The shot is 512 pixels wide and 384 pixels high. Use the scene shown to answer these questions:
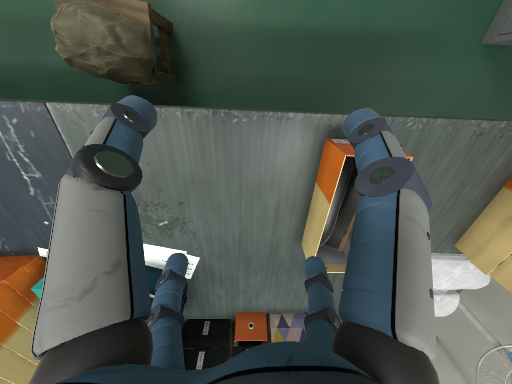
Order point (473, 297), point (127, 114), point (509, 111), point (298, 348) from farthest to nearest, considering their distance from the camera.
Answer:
point (473, 297)
point (509, 111)
point (127, 114)
point (298, 348)

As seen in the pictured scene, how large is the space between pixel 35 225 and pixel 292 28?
3.819 feet

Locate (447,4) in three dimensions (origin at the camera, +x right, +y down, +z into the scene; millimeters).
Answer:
(846, -829, 828)

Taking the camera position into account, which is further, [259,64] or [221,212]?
[259,64]

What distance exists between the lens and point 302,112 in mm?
339

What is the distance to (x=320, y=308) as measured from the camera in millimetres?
121

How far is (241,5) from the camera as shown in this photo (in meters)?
0.817

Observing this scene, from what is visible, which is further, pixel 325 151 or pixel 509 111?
pixel 509 111

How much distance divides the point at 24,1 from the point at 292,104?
125.1cm

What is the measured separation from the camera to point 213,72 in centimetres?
94.2

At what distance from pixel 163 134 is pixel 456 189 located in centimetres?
64.7

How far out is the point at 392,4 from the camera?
32.47 inches

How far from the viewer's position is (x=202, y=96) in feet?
3.270

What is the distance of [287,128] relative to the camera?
1.153ft

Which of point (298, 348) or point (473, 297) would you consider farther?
point (473, 297)

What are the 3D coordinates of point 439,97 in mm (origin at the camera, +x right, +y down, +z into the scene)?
(1001, -516, 1022)

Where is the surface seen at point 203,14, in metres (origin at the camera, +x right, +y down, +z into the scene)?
(-0.232, -0.785, 0.829)

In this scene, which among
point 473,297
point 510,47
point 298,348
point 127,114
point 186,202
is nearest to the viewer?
point 298,348

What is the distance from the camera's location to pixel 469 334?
4.239ft

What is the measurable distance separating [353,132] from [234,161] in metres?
0.308

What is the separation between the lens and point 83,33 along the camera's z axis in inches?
23.67

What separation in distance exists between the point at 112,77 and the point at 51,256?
876mm

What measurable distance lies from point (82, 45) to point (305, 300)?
113.6 cm
